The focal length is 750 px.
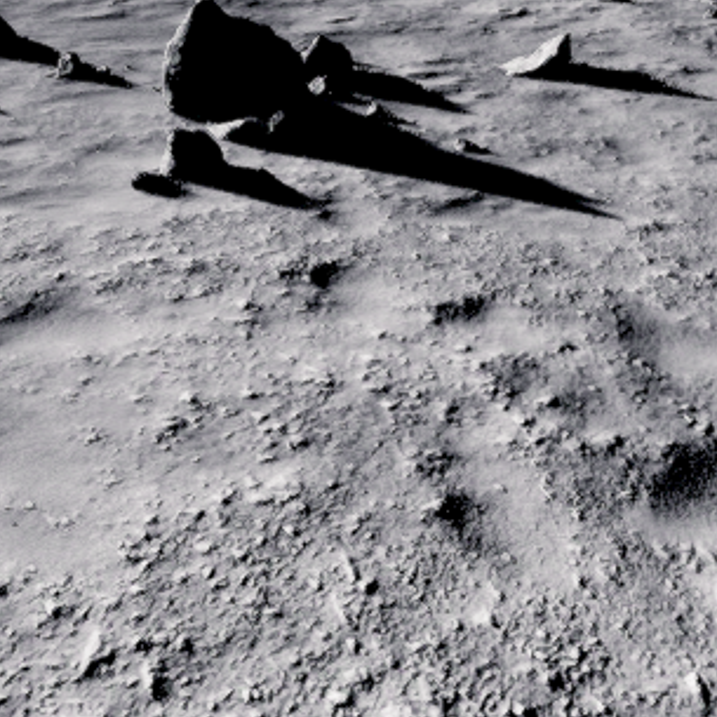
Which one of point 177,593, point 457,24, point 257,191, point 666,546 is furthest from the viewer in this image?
point 457,24

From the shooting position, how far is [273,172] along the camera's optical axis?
816cm

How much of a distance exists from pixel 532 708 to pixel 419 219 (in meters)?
5.18

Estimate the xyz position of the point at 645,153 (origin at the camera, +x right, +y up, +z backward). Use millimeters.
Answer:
(3256, 2369, -10023)

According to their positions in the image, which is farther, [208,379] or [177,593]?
[208,379]

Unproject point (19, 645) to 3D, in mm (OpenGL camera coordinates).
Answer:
(-1208, -1031, -2452)

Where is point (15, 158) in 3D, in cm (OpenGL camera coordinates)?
(-371, 217, -776)

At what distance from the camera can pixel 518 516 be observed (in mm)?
3616

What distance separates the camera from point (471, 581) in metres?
3.17

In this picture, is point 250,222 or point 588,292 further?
point 250,222

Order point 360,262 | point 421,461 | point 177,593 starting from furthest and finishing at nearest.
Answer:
point 360,262, point 421,461, point 177,593

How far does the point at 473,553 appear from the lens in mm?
3333

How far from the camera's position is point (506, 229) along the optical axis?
7249 mm

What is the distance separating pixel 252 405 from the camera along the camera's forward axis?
4105 mm

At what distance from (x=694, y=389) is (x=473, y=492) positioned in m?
1.96

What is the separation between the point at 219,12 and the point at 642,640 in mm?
8443

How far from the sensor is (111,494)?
3255 millimetres

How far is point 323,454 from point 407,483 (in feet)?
1.43

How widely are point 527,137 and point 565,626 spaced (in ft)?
26.9

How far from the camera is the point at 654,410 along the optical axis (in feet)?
15.4

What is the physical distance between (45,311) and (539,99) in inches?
356

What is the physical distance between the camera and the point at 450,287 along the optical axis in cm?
596

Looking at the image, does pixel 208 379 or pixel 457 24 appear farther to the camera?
pixel 457 24
